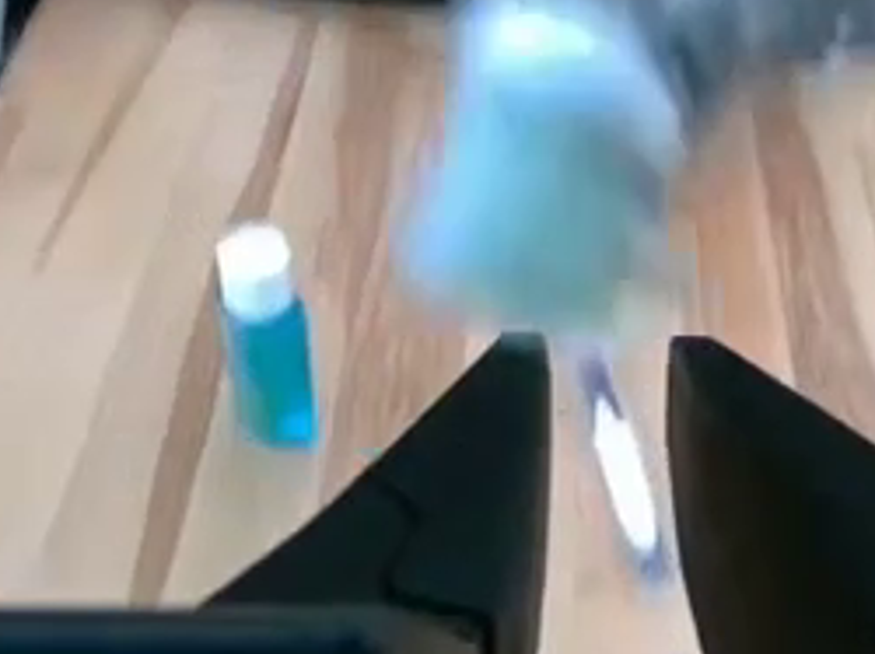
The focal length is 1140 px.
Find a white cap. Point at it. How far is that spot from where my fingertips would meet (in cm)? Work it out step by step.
Where the fingertips would meet: pixel (611, 382), depth: about 10.9 cm
White cap: pixel (257, 250), depth: about 35.7 cm
Forward = object depth - fingertip depth = 35.7 - 10.9 = 24.8 cm
Right of the fingertips: about -8.7 cm
Down from the fingertips: about 0.1 cm
Total distance = sqrt(forward^2 + right^2 + down^2) = sqrt(24.8^2 + (-8.7)^2 + 0.1^2) = 26.3 cm
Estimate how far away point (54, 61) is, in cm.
55.6
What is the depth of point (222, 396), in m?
0.424
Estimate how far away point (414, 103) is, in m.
0.556
